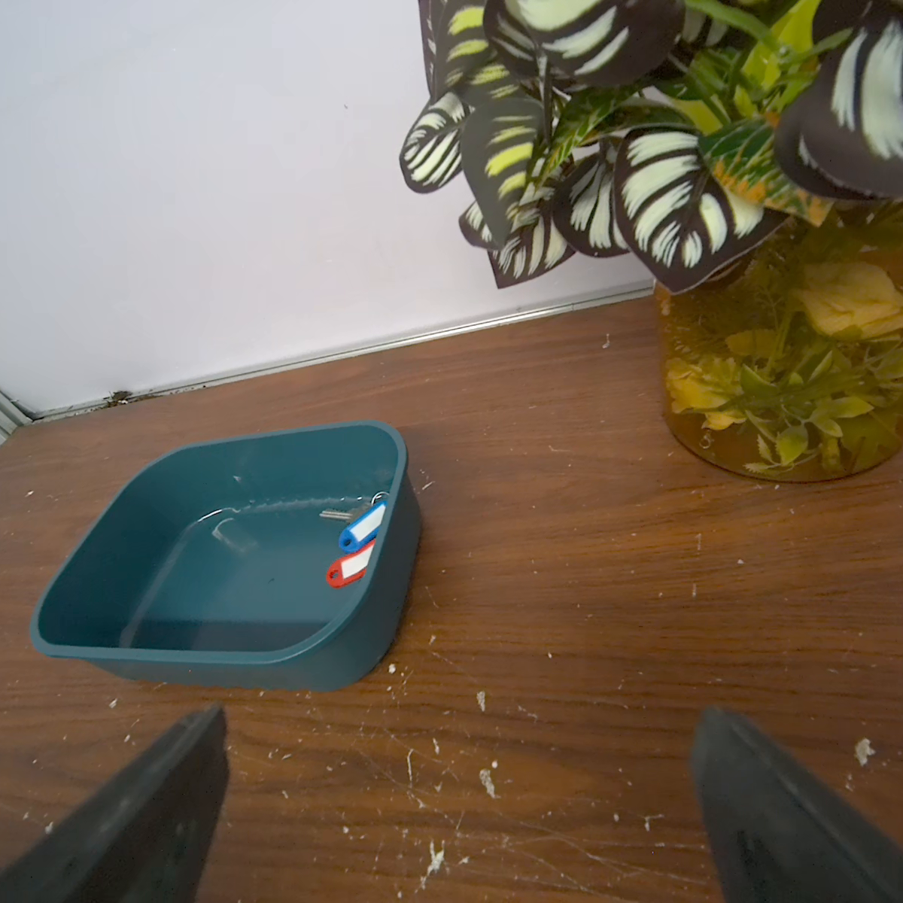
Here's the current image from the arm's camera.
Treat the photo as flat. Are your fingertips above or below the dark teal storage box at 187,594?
Below.
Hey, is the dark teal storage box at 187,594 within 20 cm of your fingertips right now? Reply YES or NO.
NO.
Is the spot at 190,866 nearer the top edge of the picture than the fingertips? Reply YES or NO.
NO.
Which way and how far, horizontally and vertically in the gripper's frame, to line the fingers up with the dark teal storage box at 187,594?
Left by 19.8 cm / down by 18.2 cm.
